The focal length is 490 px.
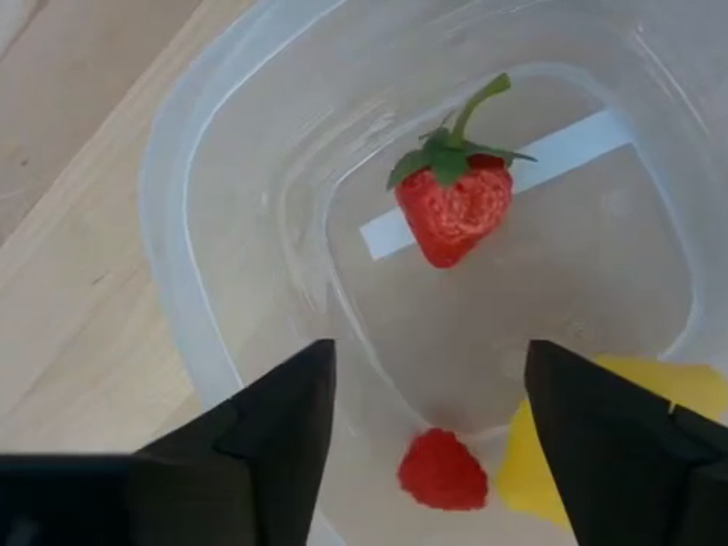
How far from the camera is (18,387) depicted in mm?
196

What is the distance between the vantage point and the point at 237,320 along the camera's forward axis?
7.03 inches

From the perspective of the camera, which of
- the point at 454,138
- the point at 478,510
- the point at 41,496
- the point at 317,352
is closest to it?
the point at 41,496

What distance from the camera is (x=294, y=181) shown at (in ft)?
0.565

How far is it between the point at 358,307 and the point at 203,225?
6.4 centimetres

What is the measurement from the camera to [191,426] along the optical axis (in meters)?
0.066

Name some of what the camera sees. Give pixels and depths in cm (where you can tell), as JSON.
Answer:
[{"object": "lemon", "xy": [534, 473]}, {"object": "raspberry", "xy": [442, 469], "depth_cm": 15.7}, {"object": "strawberry", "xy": [451, 205], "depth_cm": 13.0}]

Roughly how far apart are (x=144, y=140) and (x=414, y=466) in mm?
150

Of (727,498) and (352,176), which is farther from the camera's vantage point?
(352,176)

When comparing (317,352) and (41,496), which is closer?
(41,496)

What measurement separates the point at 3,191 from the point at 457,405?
190 mm

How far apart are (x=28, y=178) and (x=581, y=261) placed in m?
0.205

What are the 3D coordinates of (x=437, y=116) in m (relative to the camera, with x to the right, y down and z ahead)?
(0.024, -0.052, 0.163)

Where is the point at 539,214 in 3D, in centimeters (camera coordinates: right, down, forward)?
(5.7, -1.9, 15.8)

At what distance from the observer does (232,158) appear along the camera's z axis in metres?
0.176

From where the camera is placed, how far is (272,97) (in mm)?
172

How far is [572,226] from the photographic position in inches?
6.16

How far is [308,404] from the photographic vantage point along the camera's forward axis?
77mm
